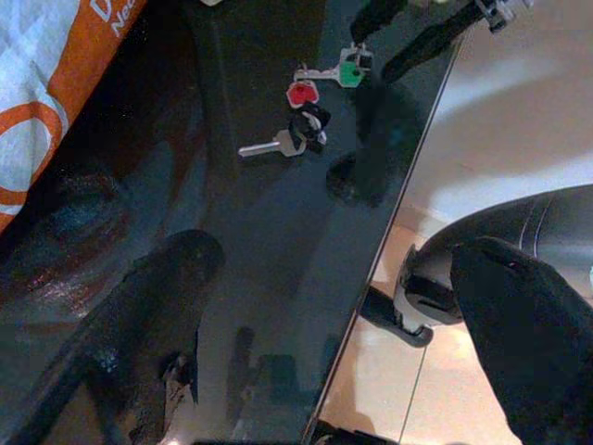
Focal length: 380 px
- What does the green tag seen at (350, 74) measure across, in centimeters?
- Looks like 2 centimeters.
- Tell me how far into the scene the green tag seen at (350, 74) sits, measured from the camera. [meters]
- Approximately 0.28 meters.
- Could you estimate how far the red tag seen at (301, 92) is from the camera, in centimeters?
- Its depth is about 27 centimeters.
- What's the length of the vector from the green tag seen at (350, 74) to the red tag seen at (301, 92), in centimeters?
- Roughly 4 centimeters in a straight line.
